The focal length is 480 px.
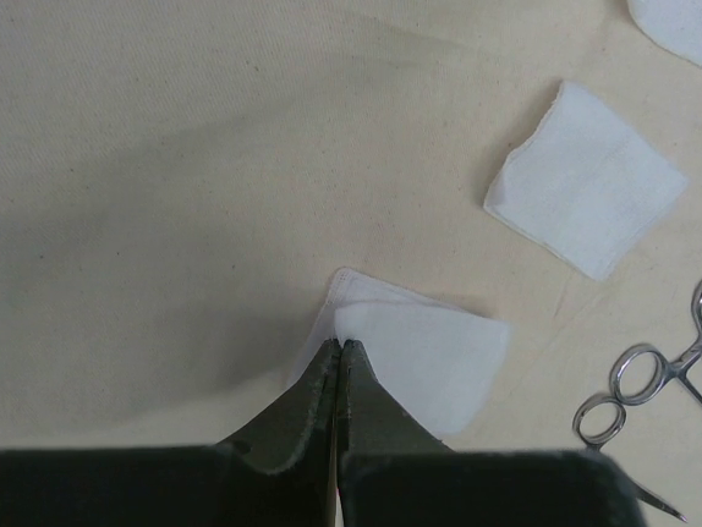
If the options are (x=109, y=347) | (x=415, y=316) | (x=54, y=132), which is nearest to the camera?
(x=54, y=132)

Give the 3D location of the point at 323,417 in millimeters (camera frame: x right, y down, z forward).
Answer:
(-5, 28, 87)

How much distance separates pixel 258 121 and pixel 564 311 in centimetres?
12.8

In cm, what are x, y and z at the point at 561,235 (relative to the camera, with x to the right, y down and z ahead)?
(7.3, -1.0, 16.1)

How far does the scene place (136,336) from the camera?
136 millimetres

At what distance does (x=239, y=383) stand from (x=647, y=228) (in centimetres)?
15.3

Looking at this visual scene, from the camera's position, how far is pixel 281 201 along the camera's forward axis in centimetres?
13.2

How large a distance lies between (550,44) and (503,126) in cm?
2.6

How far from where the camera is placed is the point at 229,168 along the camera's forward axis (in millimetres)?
125

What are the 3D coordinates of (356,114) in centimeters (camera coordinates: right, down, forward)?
(0.2, -4.0, 12.9)

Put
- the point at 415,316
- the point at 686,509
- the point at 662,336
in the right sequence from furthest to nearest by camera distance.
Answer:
the point at 686,509
the point at 662,336
the point at 415,316

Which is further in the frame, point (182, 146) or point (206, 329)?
point (206, 329)

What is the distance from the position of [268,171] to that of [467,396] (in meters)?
0.111

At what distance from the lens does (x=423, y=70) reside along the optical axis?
0.423 feet

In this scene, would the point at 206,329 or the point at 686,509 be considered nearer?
the point at 206,329

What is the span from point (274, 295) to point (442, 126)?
69 mm

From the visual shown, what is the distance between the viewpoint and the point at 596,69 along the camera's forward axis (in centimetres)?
14.2

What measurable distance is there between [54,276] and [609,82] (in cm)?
16.9

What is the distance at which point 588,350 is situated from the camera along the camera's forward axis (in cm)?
18.7

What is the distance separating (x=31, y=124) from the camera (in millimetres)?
110

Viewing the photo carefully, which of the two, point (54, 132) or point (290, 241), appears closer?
point (54, 132)

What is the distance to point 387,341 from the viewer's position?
15.8 centimetres

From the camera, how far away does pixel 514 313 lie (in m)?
0.170
